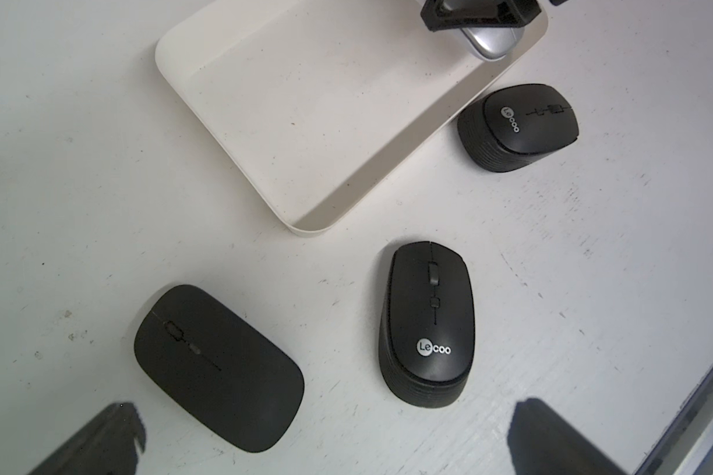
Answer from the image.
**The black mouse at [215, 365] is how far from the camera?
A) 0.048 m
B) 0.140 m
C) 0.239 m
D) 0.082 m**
C)

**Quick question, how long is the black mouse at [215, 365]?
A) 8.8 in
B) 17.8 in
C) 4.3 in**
C)

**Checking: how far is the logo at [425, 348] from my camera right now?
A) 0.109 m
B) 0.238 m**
B)

